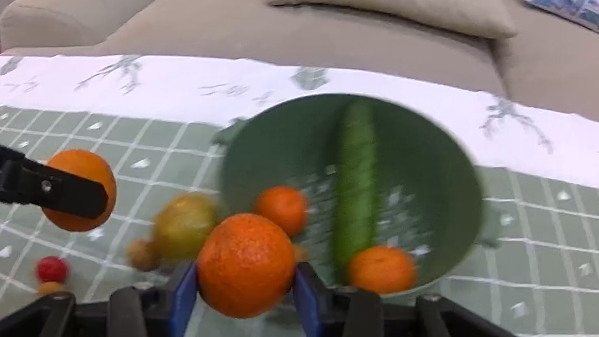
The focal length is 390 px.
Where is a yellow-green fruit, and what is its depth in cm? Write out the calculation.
Location: (185, 223)
Endpoints: (160, 263), (202, 193)
Apparent size = √((202 - 160)² + (263 - 193)²) = 82 px
Actual size ≈ 6.3 cm
Depth = focal length × actual size / apparent size = 390 × 6.3 / 82 = 30.0 cm
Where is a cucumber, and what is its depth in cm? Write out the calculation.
Location: (354, 182)
Endpoints: (334, 191), (376, 192)
Apparent size = √((376 - 334)² + (192 - 191)²) = 42 px
Actual size ≈ 3.3 cm
Depth = focal length × actual size / apparent size = 390 × 3.3 / 42 = 30.6 cm
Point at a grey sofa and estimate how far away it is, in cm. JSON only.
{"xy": [230, 22], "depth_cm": 64.4}
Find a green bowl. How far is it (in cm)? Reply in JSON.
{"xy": [422, 141], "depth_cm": 31.6}
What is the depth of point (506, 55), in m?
0.554
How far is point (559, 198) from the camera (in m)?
0.328
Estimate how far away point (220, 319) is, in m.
0.285
